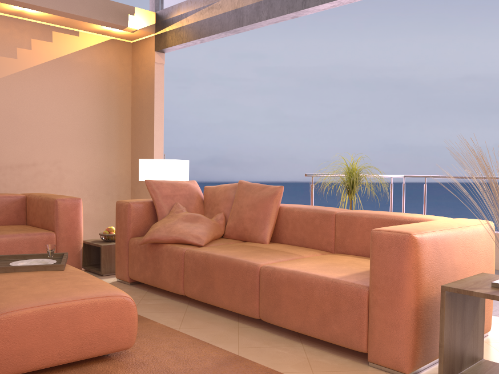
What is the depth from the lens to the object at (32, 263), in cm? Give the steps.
Opposite edges: (9, 263), (56, 261)
True size across the view ≈ 26.8 cm
Size in the image = sqrt((56 - 9)^2 + (263 - 261)^2) = 47 px
Focal length ≈ 510 px
Distance = focal length * true size / size in the image = 510 * 26.8 / 47 = 290.8 cm
